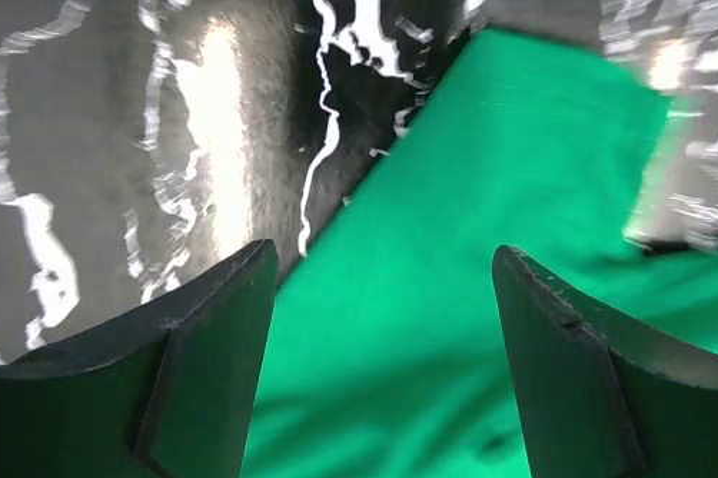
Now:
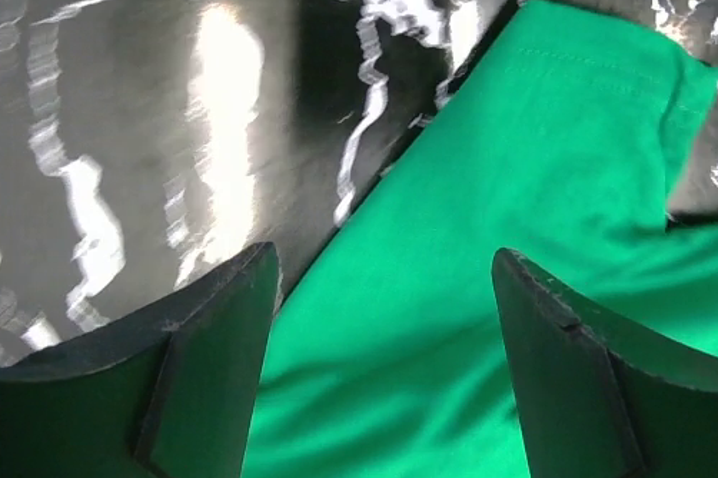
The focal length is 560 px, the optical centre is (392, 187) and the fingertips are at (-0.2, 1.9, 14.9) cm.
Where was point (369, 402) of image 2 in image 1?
[331, 439]
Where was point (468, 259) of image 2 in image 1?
[433, 290]
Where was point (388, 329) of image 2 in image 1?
[351, 363]
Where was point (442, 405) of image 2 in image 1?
[406, 442]
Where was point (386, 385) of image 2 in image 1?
[349, 421]
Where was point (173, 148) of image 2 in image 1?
[132, 178]
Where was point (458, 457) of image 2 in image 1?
out of view
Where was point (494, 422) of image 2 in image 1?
[465, 458]
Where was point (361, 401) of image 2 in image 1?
[322, 438]
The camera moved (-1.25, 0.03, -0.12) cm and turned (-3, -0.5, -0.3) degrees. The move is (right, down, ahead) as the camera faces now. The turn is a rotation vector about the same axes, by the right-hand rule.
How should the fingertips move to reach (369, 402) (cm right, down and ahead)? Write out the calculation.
In image 1: (331, 439)
Lens distortion: small
Corrected for the turn = (331, 439) rotated by (3, 0.5, 0.3) degrees = (336, 404)
Shift in x = 336 - 369 = -33 px
Pixels from centre = 336 - 392 = -56 px
Depth = (focal length * move right - pixels from centre * move ahead) / shift = (560 * (-1.25) - (-56) * (-0.12)) / (-33) = (-700 - 6.72) / (-33) = -706.72 / (-33) = 21.4 cm
Right of the camera = (x - centre x) * depth / focal length = (369 - 392) * 21.4 / 560 = -0.9 cm
Down from the camera = (y - centre y) * depth / focal length = (402 - 187) * 21.4 / 560 = 8.2 cm
From the fingertips = (right, down, depth) - fingertips = (-0.9, 8.2, 21.4) - (-0.2, 1.9, 14.9) = (-0.7, 6.3, 6.5) cm
Is that point where the fingertips would close? no
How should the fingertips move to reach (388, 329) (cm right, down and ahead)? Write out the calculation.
In image 1: (351, 363)
Lens distortion: small
Corrected for the turn = (351, 363) rotated by (3, 0.5, 0.3) degrees = (356, 331)
Shift in x = 356 - 388 = -32 px
Pixels from centre = 356 - 392 = -36 px
Depth = (focal length * move right - pixels from centre * move ahead) / shift = (560 * (-1.25) - (-36) * (-0.12)) / (-32) = (-700 - 4.32) / (-32) = -704.32 / (-32) = 22.0 cm
Right of the camera = (x - centre x) * depth / focal length = (388 - 392) * 22.0 / 560 = -0.2 cm
Down from the camera = (y - centre y) * depth / focal length = (329 - 187) * 22.0 / 560 = 5.6 cm
From the fingertips = (right, down, depth) - fingertips = (-0.2, 5.6, 22.0) - (-0.2, 1.9, 14.9) = (0.0, 3.7, 7.1) cm
Is that point where the fingertips would close? no
